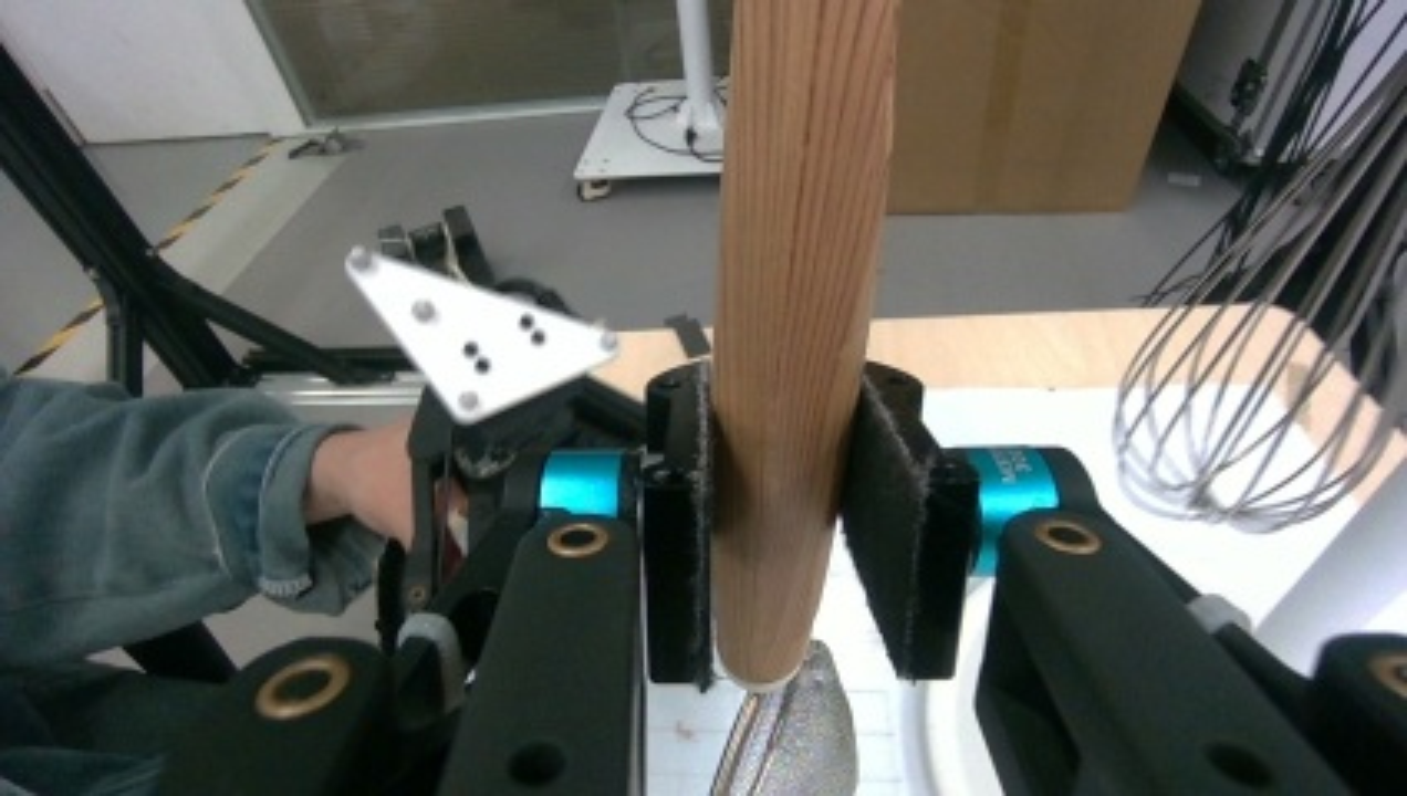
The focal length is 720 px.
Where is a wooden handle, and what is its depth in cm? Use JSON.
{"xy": [814, 44], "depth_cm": 6.7}
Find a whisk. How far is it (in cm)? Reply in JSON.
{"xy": [1209, 389], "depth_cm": 46.1}
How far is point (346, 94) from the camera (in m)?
2.51
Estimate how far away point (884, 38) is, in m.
0.07
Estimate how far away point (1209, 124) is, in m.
1.78
